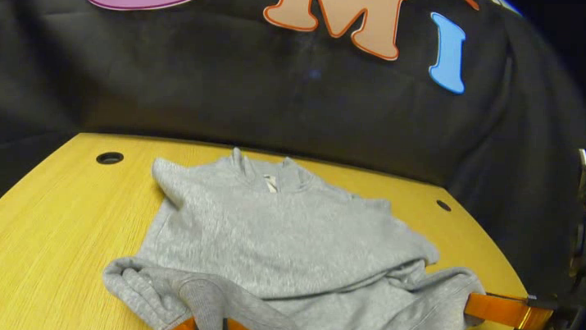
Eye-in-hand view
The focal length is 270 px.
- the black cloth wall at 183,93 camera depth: 48.3 cm.
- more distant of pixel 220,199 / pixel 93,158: Pixel 93,158.
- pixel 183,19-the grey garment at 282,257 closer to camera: The grey garment at 282,257.
